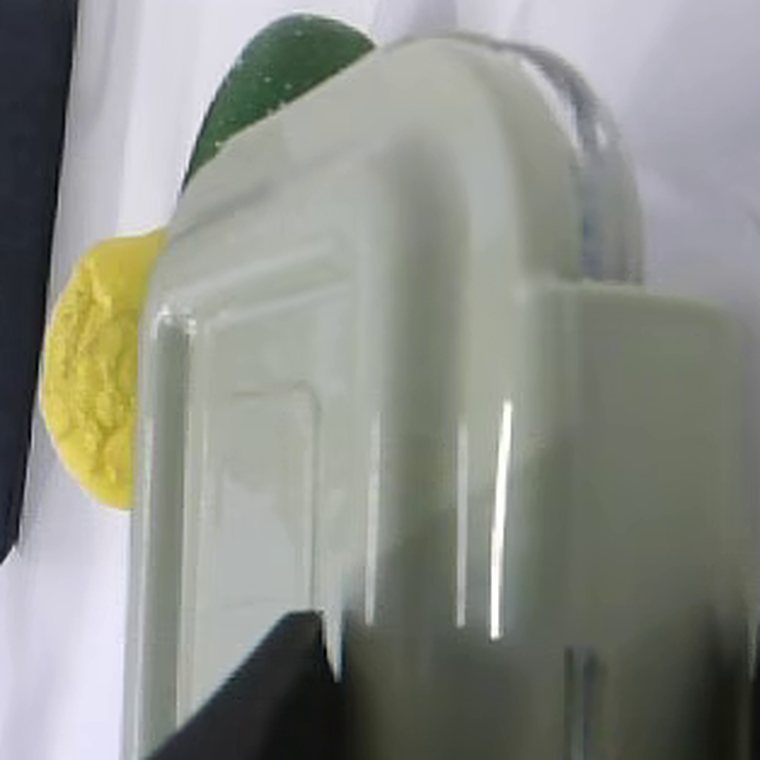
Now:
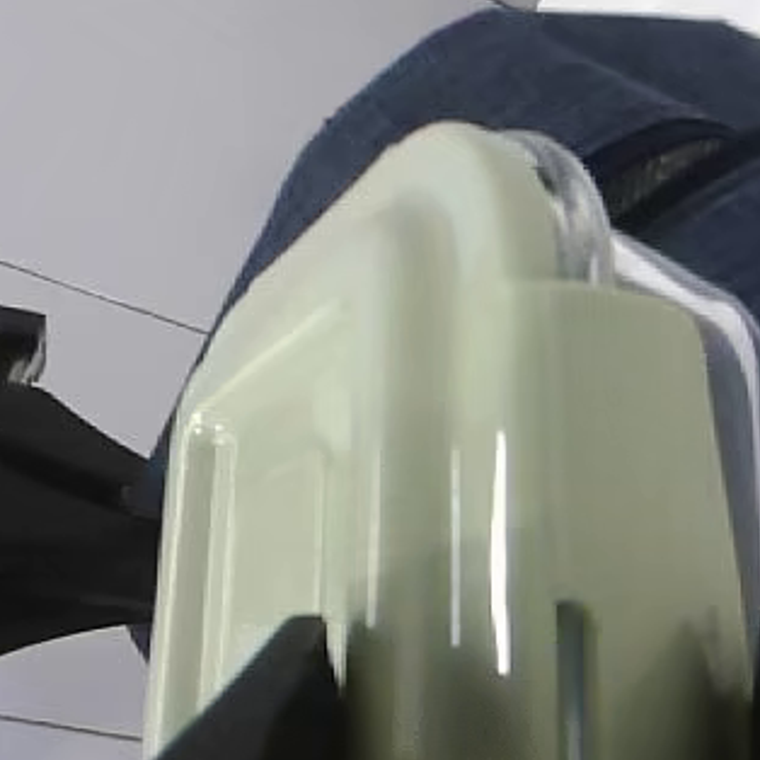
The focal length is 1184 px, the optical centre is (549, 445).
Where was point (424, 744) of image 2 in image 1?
moved
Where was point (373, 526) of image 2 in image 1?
moved
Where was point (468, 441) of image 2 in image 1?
moved
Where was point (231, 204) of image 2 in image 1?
out of view
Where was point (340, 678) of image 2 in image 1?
on the gripper
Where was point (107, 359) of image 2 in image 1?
out of view
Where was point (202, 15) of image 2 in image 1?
out of view
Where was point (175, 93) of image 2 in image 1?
out of view
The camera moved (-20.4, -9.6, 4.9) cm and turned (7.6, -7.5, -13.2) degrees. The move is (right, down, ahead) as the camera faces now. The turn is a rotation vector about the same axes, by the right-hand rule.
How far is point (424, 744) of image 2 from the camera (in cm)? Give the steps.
Same point in image 1: it moved, so can't triangulate
Depth ≈ 9.9 cm
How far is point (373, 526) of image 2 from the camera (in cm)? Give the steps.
Same point in image 1: it moved, so can't triangulate
Depth ≈ 10.6 cm
